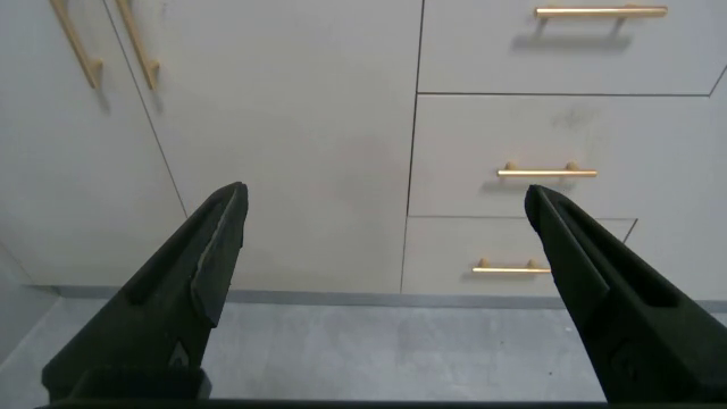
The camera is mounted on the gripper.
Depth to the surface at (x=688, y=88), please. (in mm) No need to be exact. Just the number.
477
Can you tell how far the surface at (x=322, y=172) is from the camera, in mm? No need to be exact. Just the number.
561
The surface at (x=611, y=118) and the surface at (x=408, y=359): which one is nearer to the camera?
surface at (x=611, y=118)
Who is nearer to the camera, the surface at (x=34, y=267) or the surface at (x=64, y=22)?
surface at (x=64, y=22)
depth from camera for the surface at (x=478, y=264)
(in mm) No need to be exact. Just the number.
665
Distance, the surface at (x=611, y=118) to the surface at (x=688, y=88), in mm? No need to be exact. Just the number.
93
